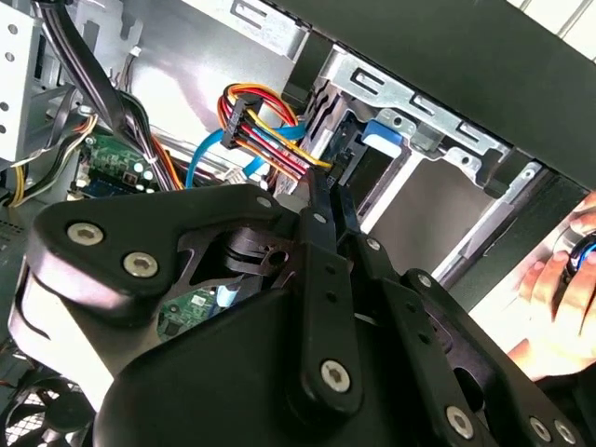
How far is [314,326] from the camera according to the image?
72 millimetres

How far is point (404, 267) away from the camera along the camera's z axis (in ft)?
0.814

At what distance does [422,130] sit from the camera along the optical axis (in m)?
0.155

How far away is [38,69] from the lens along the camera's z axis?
0.275 meters

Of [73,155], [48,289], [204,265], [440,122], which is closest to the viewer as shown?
[48,289]

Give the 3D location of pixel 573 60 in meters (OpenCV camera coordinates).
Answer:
(0.095, -0.055, 0.126)

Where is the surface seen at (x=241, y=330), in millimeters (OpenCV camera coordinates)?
(-11, 22, 73)

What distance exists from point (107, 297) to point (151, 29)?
10.80 inches

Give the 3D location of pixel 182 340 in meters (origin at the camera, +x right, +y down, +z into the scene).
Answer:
(-0.020, 0.021, 0.066)

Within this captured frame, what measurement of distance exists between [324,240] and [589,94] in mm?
112

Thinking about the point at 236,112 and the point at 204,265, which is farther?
the point at 236,112

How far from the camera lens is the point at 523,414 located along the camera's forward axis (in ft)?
0.261

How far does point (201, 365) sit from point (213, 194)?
0.052m

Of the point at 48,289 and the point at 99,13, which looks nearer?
the point at 48,289

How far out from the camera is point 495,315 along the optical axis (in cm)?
42.6

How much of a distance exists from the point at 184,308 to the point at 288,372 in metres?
0.356

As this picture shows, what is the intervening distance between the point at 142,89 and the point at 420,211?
0.238 metres

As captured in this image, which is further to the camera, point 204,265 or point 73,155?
point 73,155

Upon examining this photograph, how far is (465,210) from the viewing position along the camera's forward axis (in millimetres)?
200

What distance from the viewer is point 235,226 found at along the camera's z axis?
10.1cm

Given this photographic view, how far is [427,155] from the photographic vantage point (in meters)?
0.159

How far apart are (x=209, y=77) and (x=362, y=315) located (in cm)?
25.6

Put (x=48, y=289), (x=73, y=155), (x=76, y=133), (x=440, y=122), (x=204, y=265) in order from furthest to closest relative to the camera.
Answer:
(x=73, y=155) > (x=76, y=133) > (x=440, y=122) > (x=204, y=265) > (x=48, y=289)
